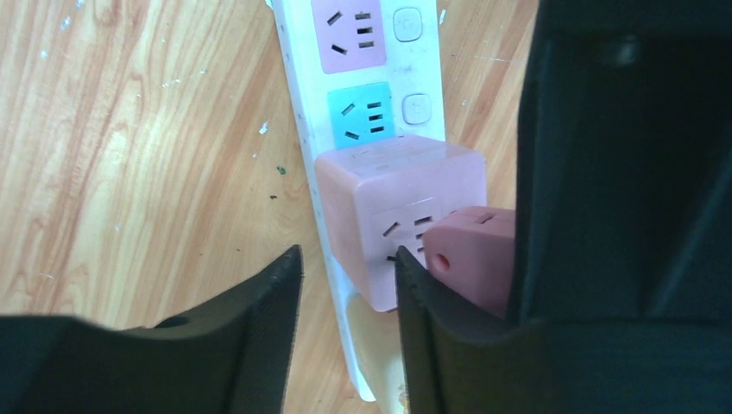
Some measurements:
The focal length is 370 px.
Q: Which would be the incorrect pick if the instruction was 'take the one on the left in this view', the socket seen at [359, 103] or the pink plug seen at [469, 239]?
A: the pink plug
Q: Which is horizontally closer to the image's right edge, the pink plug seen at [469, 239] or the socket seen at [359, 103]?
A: the pink plug
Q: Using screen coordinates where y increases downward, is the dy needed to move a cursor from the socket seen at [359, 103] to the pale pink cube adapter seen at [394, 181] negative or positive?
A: positive
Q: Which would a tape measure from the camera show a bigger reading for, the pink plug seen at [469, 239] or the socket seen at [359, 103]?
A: the socket
